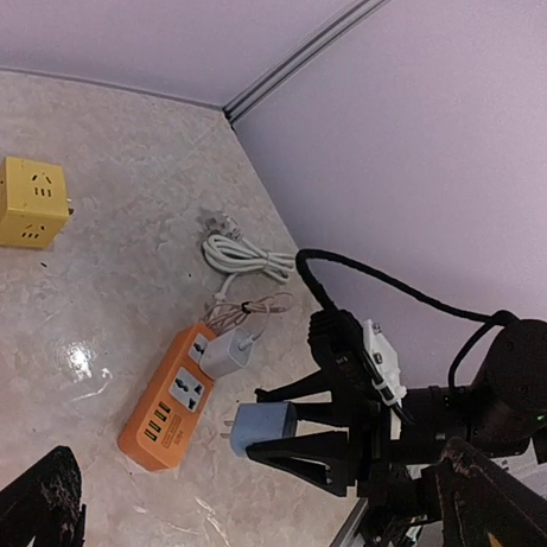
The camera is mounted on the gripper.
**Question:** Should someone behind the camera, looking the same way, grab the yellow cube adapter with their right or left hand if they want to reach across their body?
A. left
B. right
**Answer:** B. right

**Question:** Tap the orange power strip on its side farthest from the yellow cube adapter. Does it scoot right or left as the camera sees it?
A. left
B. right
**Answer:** A. left

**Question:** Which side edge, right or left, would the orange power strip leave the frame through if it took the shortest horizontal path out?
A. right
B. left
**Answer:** B. left

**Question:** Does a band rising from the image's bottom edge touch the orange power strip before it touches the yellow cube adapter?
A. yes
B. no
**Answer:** A. yes

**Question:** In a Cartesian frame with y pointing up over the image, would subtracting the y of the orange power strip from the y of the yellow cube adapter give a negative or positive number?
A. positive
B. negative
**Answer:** A. positive

